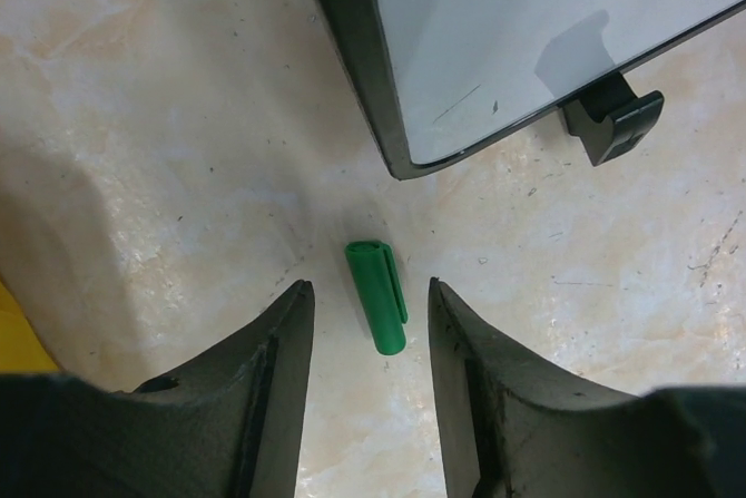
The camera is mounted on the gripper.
(1) How wide does the green marker near (370, 255) measure?
Solution: 0.6 inches.
(2) Tell me the distance between the camera and the green marker near (370, 255).
Solution: 6.0 inches.
(3) How far away does the whiteboard sit from the point where this was shot?
Solution: 2.8 inches.
